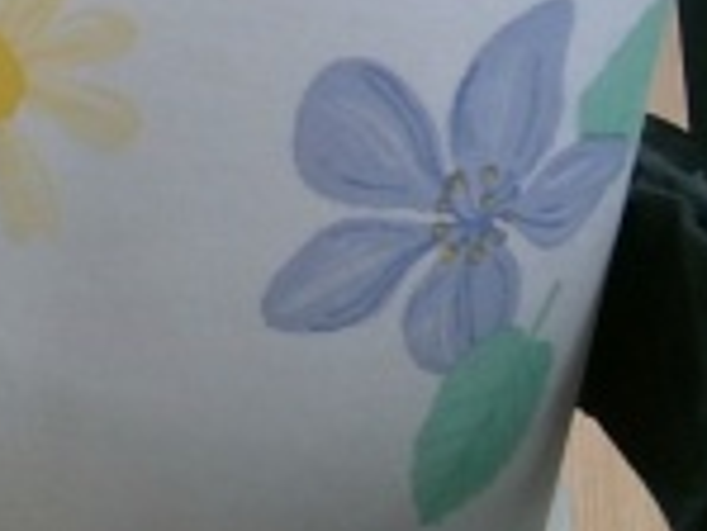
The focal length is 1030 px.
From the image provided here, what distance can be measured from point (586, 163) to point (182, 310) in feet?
0.09

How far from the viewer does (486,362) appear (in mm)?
75

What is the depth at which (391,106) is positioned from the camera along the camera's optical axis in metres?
0.06

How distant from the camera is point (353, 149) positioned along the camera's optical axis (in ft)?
0.21

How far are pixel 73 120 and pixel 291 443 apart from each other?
0.085ft

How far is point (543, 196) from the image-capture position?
0.234 ft

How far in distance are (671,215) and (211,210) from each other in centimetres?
3.8

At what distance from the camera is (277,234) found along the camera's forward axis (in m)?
0.06

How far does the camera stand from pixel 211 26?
0.191ft

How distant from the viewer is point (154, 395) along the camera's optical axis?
6.8cm

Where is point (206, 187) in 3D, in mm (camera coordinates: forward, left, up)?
(62, 9, 5)

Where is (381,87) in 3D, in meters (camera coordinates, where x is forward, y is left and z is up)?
(0.062, -0.001, 0.010)

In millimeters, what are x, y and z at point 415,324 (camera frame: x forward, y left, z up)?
(70, -4, -4)

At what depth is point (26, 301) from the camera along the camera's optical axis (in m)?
0.07

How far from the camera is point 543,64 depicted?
6.6 centimetres
